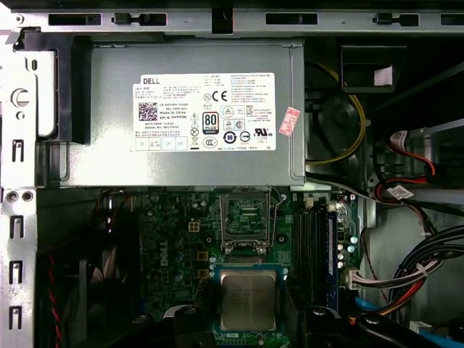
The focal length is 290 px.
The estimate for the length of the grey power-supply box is 0.12 metres.
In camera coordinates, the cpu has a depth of 0.15 metres.
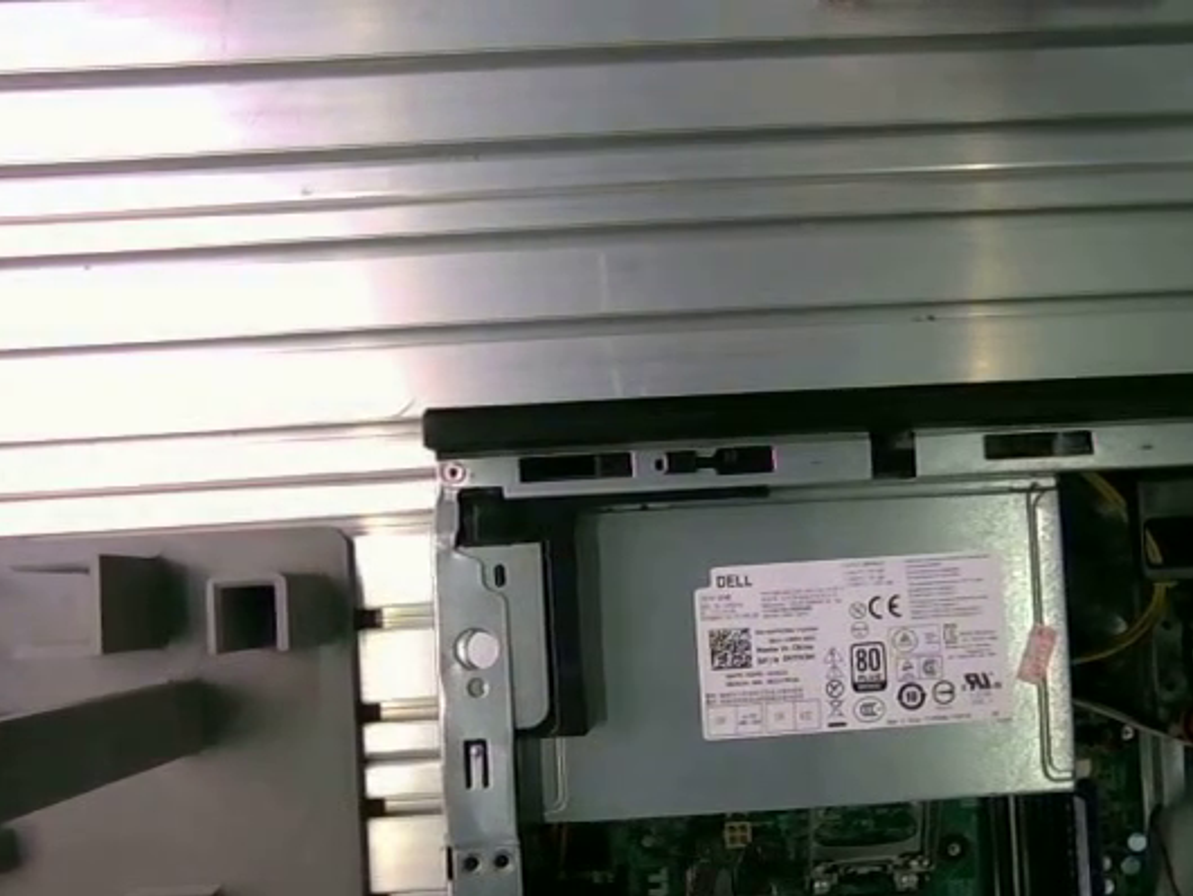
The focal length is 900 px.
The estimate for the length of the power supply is 0.12 metres.
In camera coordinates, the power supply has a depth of 0.22 metres.
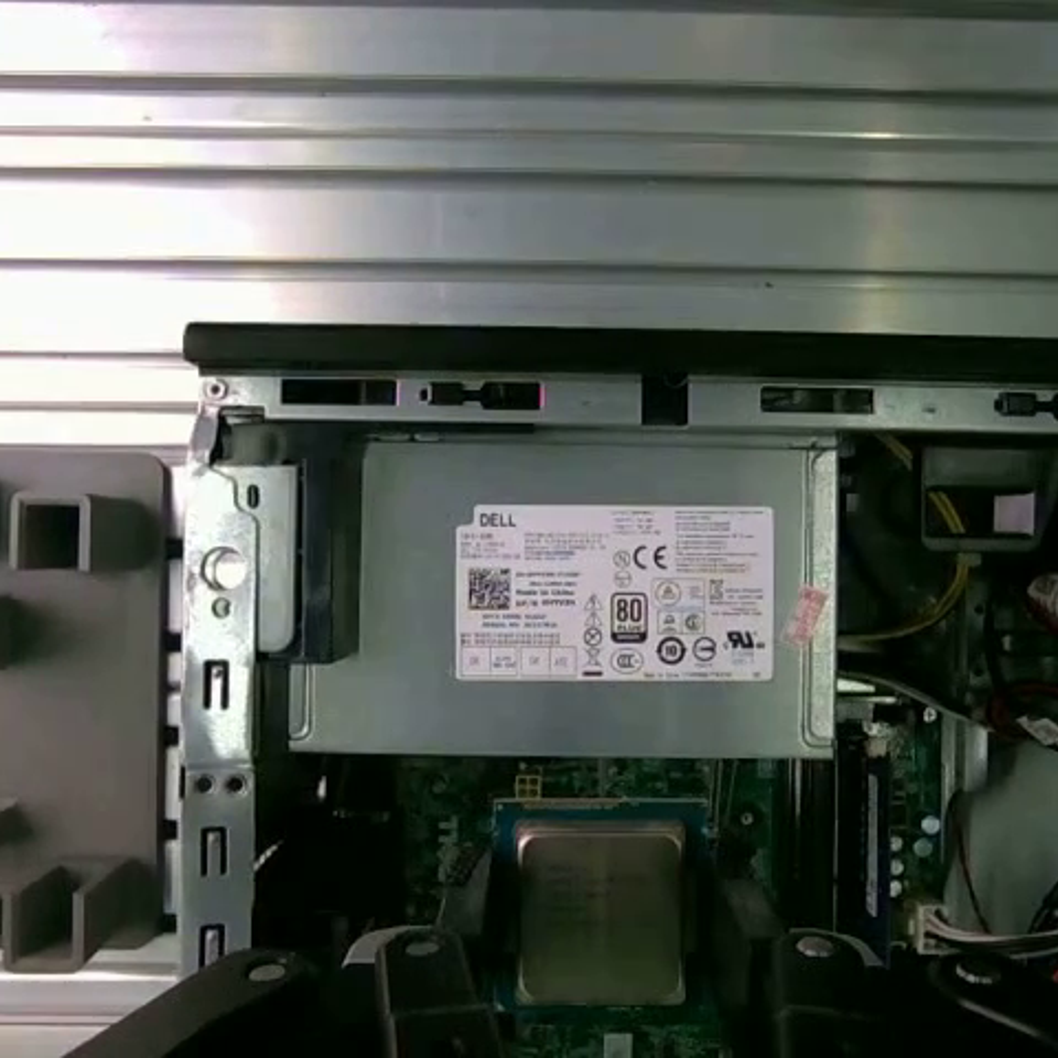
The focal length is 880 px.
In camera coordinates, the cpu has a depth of 0.15 metres.
